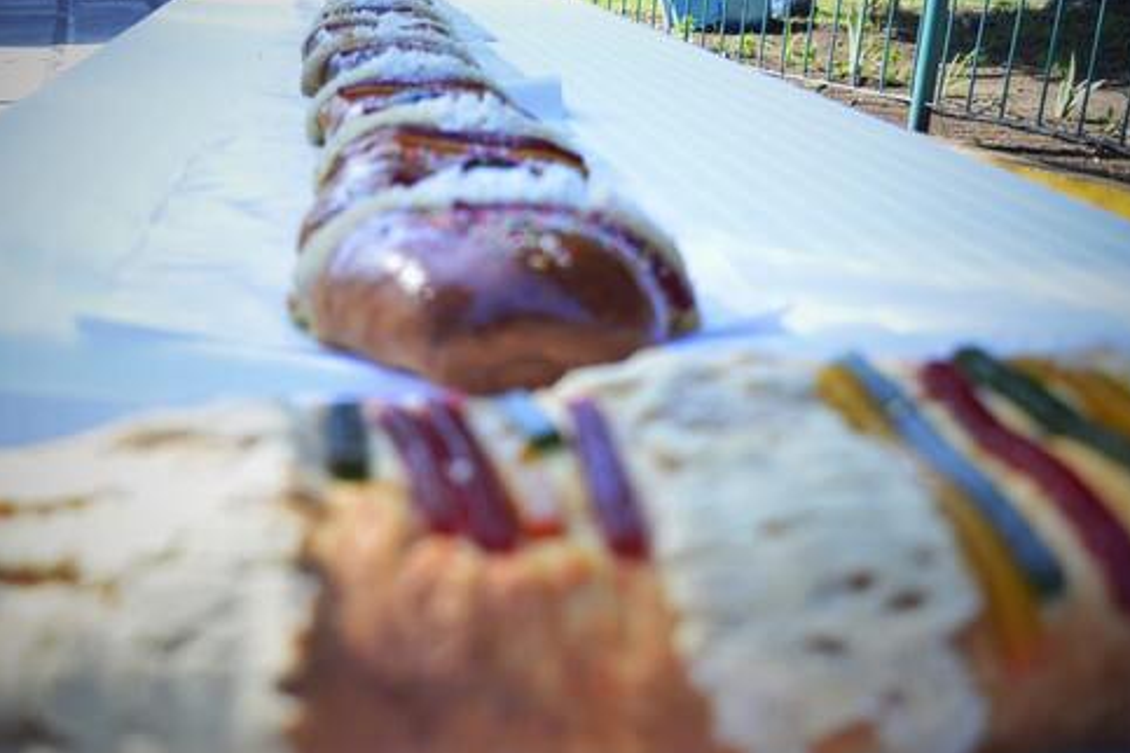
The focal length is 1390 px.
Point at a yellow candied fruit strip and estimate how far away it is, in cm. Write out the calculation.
Position in the image: (962, 524)
Endpoints: (831, 365), (1039, 641)
Span in pixels = √((1039 − 831)² + (641 − 365)²) = 346 px
True span ≈ 6.9 cm
Depth = focal length × true span ÷ span in pixels = 1390 × 6.9 ÷ 346 = 27.7 cm
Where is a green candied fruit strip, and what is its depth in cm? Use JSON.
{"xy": [1107, 445], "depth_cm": 29.8}
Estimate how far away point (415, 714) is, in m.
0.264
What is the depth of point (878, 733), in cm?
27.2
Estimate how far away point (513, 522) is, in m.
0.276
